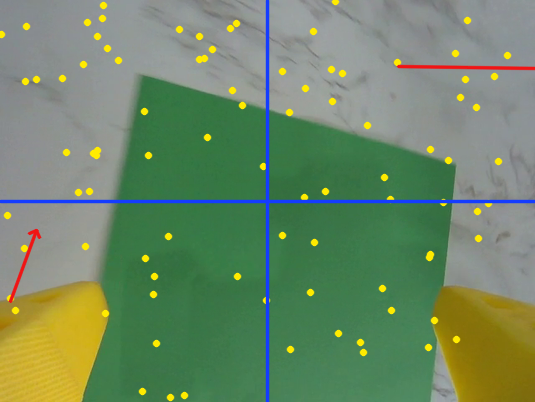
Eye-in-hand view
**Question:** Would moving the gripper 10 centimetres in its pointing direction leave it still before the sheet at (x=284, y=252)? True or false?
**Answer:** false

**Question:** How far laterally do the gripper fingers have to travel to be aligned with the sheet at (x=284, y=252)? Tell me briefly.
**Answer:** 0.7 centimetres right, roughly.

